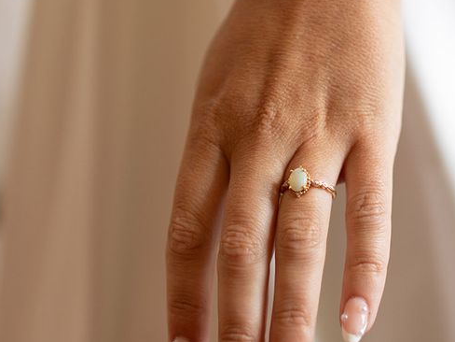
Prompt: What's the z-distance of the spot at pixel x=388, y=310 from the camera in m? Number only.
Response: 0.446

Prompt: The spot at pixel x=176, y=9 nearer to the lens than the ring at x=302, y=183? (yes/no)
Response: no

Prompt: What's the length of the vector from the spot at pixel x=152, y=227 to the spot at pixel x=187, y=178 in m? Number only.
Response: 0.083

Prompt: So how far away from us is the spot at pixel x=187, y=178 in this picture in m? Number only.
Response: 0.406

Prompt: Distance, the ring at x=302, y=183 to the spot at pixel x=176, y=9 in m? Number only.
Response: 0.147

